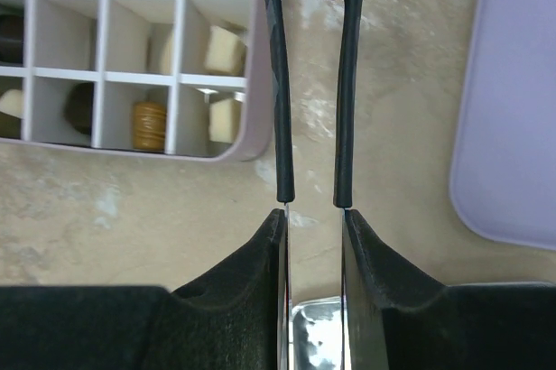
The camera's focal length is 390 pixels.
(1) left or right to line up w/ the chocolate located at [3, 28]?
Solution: Left
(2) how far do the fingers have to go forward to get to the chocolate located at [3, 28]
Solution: 0.145 meters
